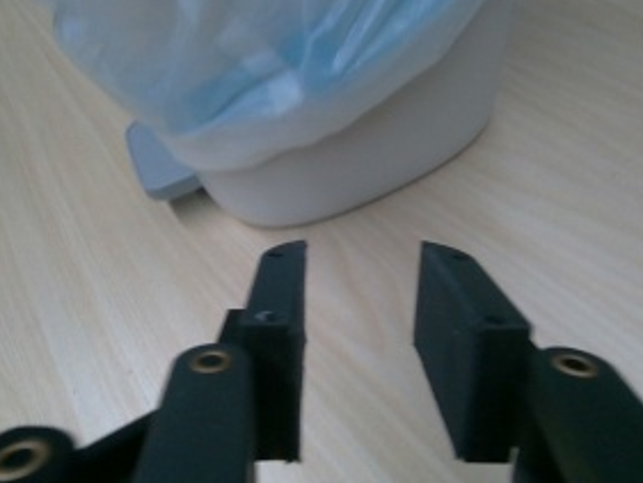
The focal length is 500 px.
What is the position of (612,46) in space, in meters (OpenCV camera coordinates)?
(0.178, -0.119, 0.307)

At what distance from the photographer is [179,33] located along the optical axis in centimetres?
16.4

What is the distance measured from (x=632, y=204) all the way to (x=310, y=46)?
17.7cm

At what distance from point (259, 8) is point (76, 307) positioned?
190mm

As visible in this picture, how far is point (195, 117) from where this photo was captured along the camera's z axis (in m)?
0.192

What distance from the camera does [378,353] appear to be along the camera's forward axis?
0.221 m

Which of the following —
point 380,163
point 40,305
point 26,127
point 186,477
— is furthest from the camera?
point 26,127

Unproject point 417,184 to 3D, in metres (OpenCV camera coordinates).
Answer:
(0.052, -0.031, 0.272)

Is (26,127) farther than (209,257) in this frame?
Yes

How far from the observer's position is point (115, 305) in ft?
0.858

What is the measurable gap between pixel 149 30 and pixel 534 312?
0.189 metres

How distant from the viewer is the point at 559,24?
1.076ft

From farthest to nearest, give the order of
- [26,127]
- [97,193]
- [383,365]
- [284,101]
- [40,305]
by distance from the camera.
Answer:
[26,127], [97,193], [40,305], [383,365], [284,101]

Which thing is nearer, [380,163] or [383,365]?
[383,365]

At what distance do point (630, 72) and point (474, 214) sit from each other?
13.8 centimetres

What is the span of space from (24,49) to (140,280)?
311 millimetres

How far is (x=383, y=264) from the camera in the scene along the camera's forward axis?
0.810 feet

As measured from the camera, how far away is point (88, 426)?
22.5 centimetres

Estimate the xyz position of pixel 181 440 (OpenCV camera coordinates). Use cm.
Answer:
(-1.6, 2.3, 5.6)

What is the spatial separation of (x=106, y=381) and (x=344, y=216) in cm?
14.5

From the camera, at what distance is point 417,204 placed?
0.264 metres

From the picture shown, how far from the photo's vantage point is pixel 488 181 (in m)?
0.264

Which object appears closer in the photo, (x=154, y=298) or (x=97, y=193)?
(x=154, y=298)
